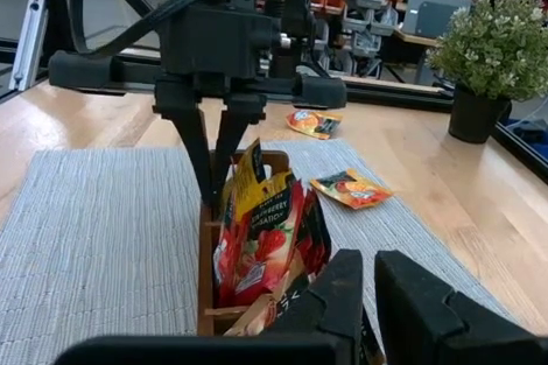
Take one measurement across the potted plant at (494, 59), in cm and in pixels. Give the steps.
True span: about 15.6 cm
Edge pixels: (458, 11), (523, 99)
Span in pixels = sqrt((523 - 458)^2 + (99 - 11)^2) = 109 px
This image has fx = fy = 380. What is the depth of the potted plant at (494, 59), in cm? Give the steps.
Depth = focal length * true span / span in pixels = 380 * 15.6 / 109 = 54.4 cm
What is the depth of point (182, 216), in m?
0.339
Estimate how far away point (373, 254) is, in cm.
33.6
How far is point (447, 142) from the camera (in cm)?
59.9
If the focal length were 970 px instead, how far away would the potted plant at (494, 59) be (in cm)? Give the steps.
Depth = focal length * true span / span in pixels = 970 * 15.6 / 109 = 138.8 cm
